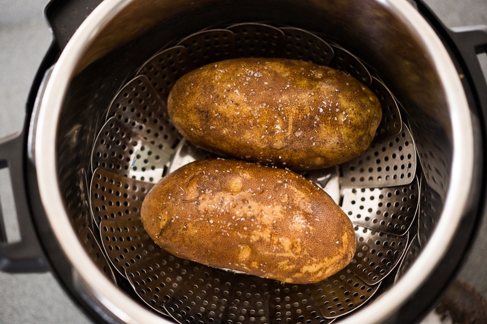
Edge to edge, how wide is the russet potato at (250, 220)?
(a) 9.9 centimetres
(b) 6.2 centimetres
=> b
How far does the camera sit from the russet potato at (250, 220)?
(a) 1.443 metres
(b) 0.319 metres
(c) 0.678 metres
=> b
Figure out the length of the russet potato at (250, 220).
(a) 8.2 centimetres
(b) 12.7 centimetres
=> b
